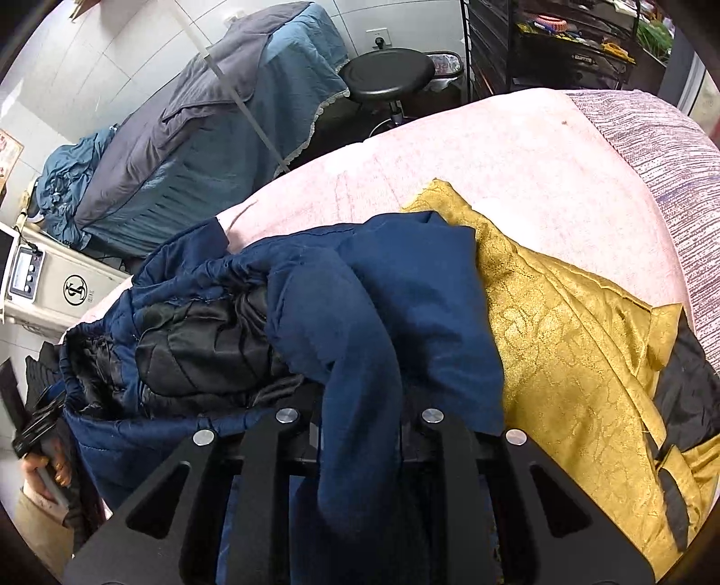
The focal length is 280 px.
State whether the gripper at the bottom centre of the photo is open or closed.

Closed on dark blue fabric

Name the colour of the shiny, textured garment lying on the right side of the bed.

The shiny, textured garment is gold.

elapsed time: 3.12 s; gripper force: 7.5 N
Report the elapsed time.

3.12 s

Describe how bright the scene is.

The scene is brightly lit, and the items on the bed are easy to see.

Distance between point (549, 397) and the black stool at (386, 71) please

923mm

